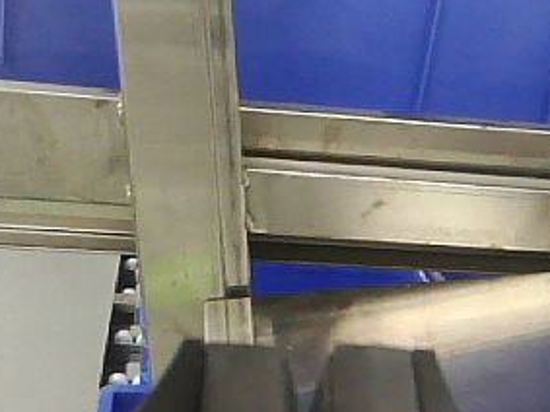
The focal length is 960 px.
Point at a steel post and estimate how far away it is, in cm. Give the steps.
Position in the image: (164, 47)
Opposite edges: (120, 79), (236, 67)
Apparent span = sqrt((236 - 120)**2 + (79 - 67)**2) = 117 px
Physical span ~ 5.9 cm
Distance = focal length * physical span / apparent span = 960 * 5.9 / 117 = 48.4 cm
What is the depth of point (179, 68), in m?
0.486
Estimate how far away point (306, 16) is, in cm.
61.6
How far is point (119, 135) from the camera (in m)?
0.528
